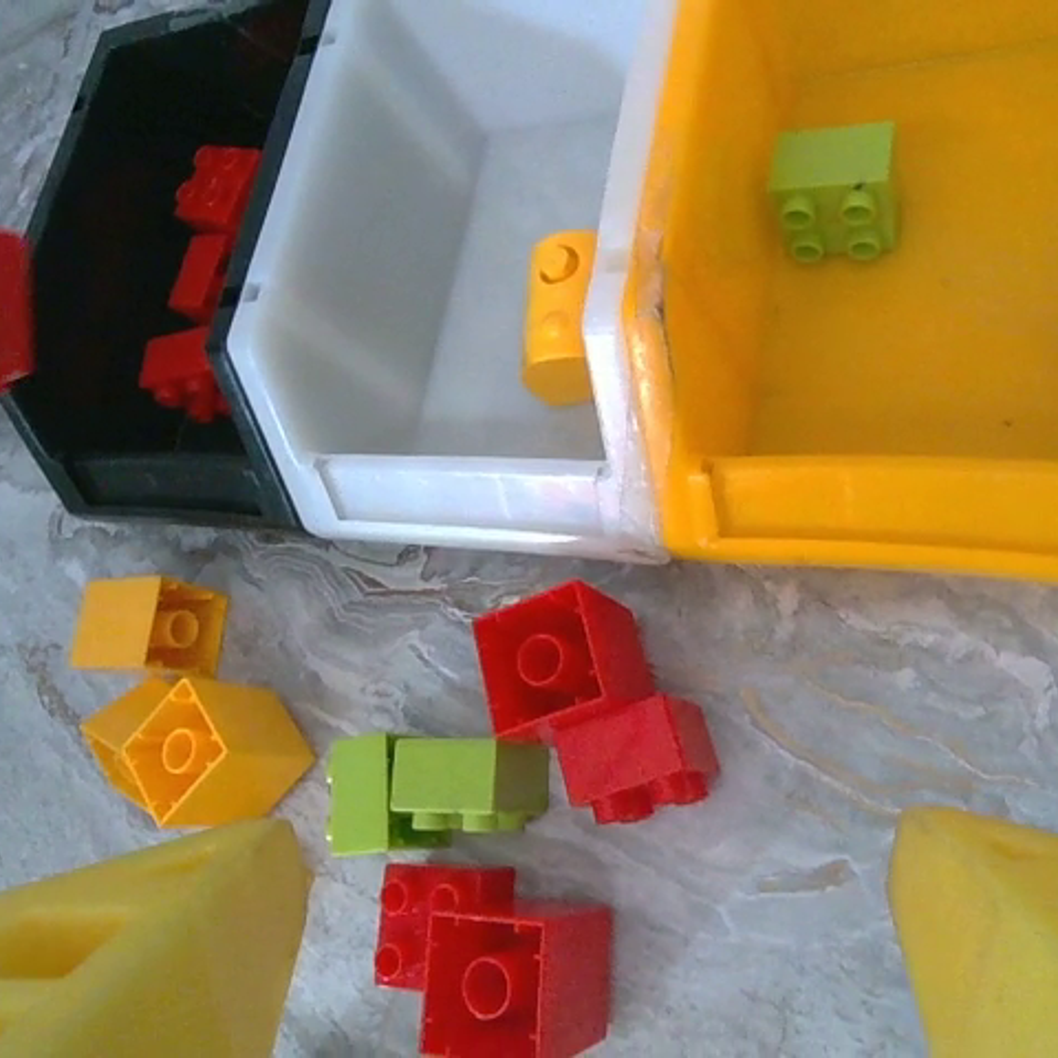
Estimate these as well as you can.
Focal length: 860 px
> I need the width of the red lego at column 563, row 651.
Looks like 32 mm.
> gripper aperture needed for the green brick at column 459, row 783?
I'd say 23 mm.
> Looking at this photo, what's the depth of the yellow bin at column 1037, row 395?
Approximately 220 mm.
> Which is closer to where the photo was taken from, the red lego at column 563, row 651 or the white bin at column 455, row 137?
The red lego sits closer.
